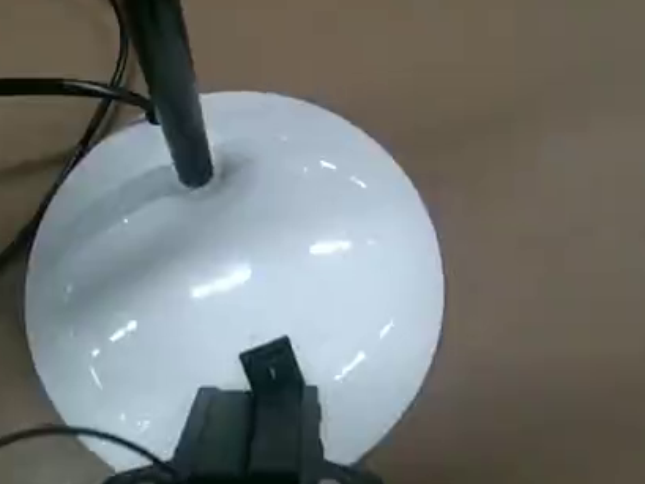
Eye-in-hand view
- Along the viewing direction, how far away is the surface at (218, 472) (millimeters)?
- 107 mm
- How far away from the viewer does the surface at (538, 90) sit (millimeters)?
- 241 mm
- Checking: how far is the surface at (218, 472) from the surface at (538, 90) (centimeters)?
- 19.7 cm
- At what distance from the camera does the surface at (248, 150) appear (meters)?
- 0.204 m
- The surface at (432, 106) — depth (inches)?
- 9.3 in
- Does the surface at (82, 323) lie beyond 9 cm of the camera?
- Yes
